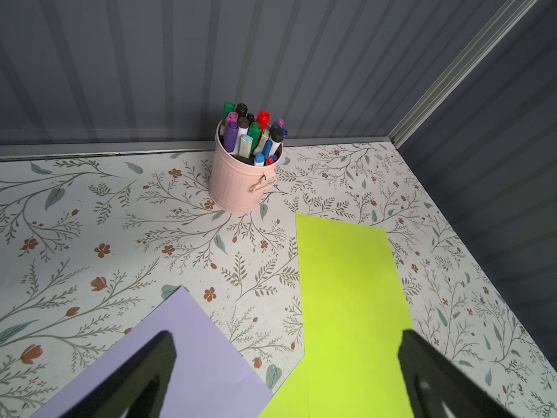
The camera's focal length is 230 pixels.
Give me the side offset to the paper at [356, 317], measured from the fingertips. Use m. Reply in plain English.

Relative to the jaws, the side-to-side position of the paper at [356, 317] is 0.115 m to the right.

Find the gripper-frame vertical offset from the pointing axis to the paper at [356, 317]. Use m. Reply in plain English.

The TCP, moving up or down in the gripper's own frame to center on the paper at [356, 317], needs to go 0.229 m down.

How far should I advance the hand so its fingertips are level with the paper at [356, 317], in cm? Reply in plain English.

Only counting the approach direction, the paper at [356, 317] is forward of the fingertip plane by 20.1 cm.

